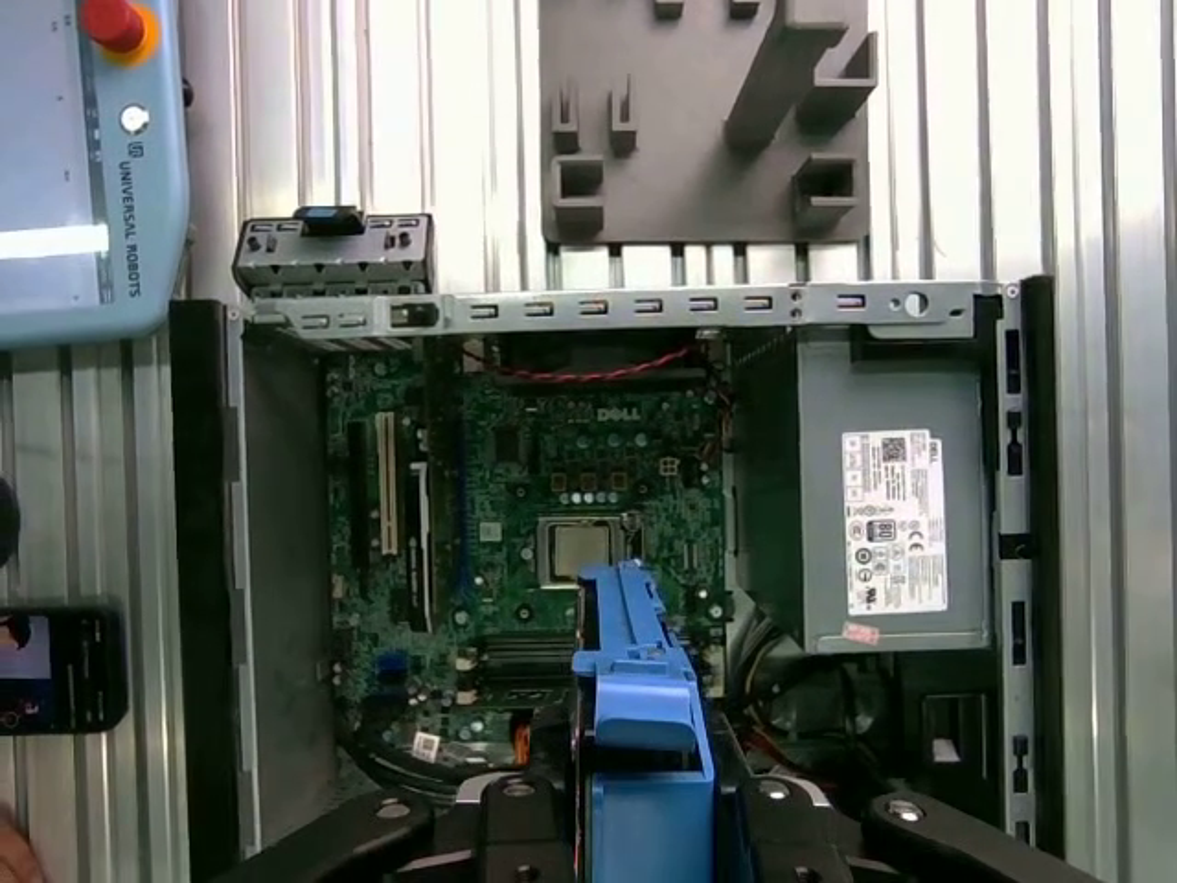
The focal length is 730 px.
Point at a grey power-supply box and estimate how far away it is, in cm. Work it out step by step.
Location: (891, 514)
Opposite edges: (876, 338), (889, 650)
Size in pixels = √((889 − 876)² + (650 − 338)²) = 312 px
Actual size ≈ 13.2 cm
Depth = focal length × actual size / size in pixels = 730 × 13.2 / 312 = 30.9 cm
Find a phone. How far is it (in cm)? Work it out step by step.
Location: (57, 672)
Opposite edges: (64, 604), (64, 733)
Size in pixels = 733 − 604 = 129 px
Actual size ≈ 8.1 cm
Depth = focal length × actual size / size in pixels = 730 × 8.1 / 129 = 45.8 cm
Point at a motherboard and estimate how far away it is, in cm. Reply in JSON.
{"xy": [569, 495], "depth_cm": 44.4}
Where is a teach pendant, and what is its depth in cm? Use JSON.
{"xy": [83, 166], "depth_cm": 42.5}
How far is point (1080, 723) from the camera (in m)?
0.47
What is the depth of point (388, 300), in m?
0.29
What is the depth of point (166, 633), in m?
0.47
